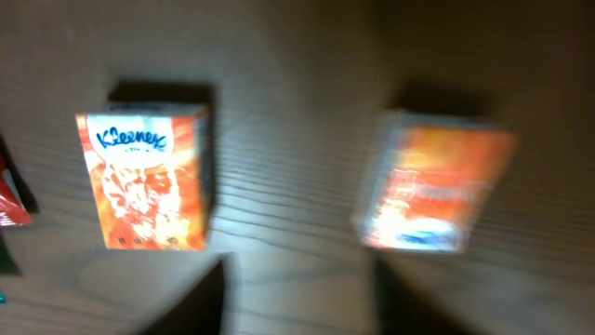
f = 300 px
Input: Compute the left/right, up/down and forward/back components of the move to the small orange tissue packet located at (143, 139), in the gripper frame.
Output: left by 2.6 inches, up by 1.1 inches, forward by 2.0 inches
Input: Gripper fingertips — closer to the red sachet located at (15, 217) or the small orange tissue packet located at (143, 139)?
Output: the small orange tissue packet
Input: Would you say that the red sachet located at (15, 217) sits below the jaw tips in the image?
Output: no
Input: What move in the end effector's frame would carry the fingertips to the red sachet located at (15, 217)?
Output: left by 6.1 inches, down by 0.9 inches, forward by 2.6 inches
